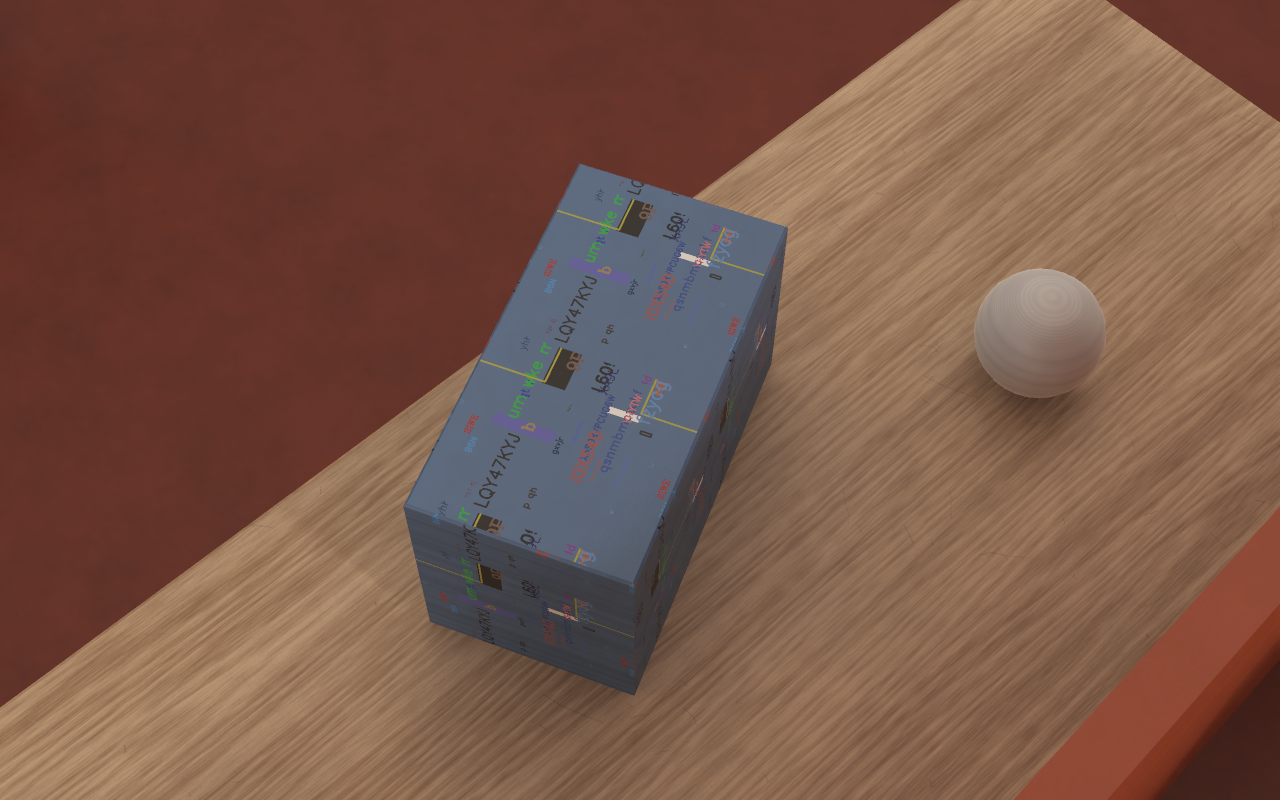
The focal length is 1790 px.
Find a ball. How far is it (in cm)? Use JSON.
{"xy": [1040, 333], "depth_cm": 53.2}
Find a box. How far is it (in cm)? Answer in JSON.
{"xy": [598, 427], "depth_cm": 47.2}
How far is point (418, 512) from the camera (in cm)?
46.0
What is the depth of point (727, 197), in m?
0.604
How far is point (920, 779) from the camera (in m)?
0.498
